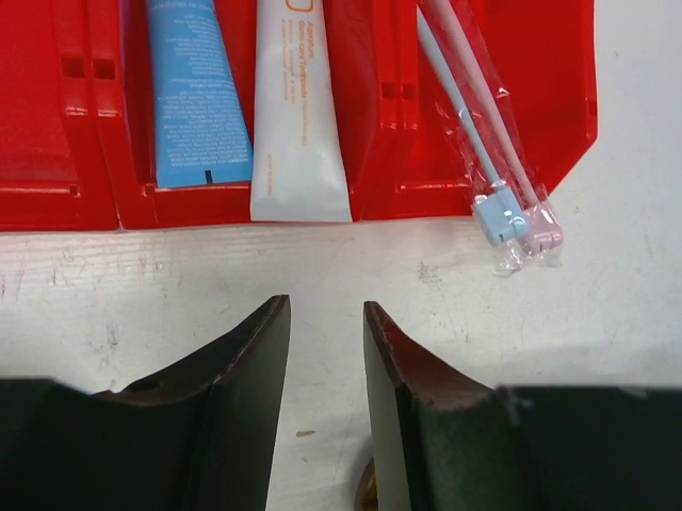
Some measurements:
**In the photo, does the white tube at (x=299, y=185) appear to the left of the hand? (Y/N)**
Y

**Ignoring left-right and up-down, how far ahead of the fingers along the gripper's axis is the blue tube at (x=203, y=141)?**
Approx. 8 cm

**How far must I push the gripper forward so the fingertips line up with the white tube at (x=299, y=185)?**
Approx. 7 cm

